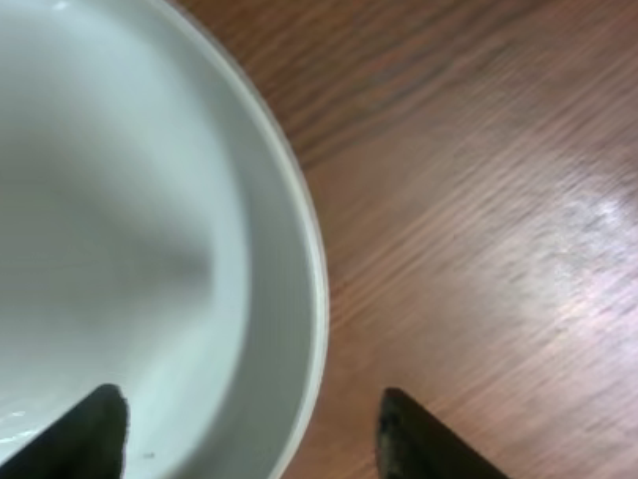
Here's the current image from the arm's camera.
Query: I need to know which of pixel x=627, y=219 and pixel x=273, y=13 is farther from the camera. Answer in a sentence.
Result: Comparing how far pixel x=627, y=219 and pixel x=273, y=13 are from the camera, the farther is pixel x=627, y=219.
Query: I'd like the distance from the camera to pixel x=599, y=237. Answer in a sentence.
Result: Along the camera's viewing axis, pixel x=599, y=237 is 15 centimetres out.
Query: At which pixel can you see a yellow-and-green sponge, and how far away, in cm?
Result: I'd need a view that shows the yellow-and-green sponge, and this one doesn't.
